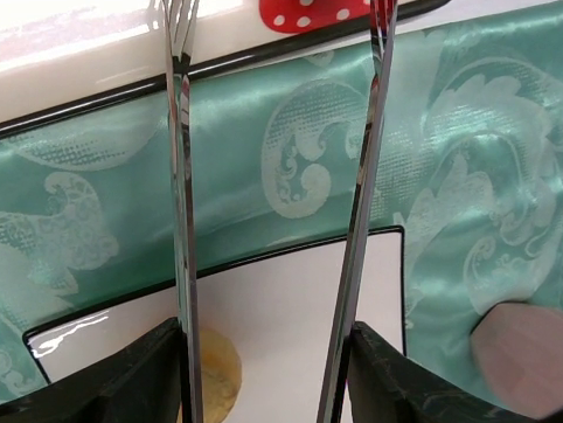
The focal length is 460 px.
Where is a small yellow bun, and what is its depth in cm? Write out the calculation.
Pixel: (222, 362)
Endpoints: (219, 333), (223, 420)
Apparent size = √((223 − 219)² + (420 − 333)²) = 87 px
True size ≈ 4.8 cm
Depth = focal length × true size ÷ apparent size = 460 × 4.8 ÷ 87 = 25.4 cm
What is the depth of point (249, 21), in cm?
22.1
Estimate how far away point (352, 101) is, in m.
0.247
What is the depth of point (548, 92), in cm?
28.7
